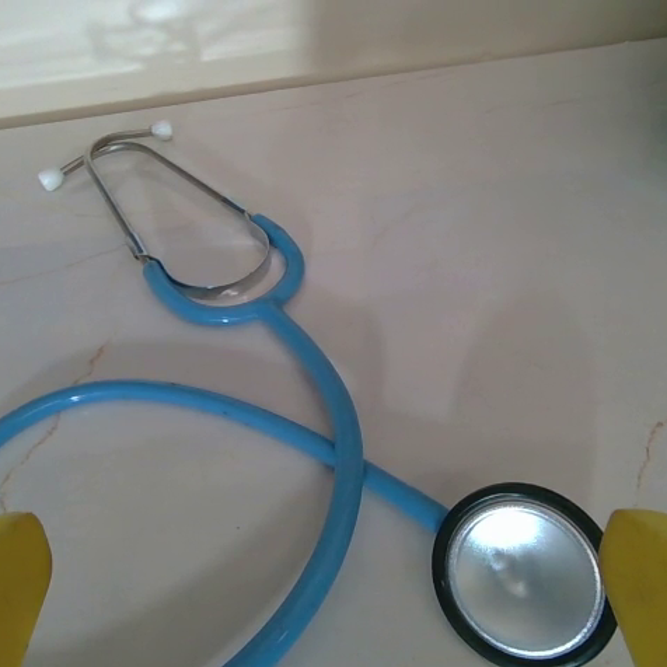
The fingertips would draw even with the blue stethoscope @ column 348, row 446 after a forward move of 7cm.
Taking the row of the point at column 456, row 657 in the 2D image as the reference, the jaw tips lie above it.
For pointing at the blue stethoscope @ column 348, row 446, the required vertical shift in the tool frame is down.
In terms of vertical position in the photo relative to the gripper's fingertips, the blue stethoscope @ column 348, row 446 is further up.
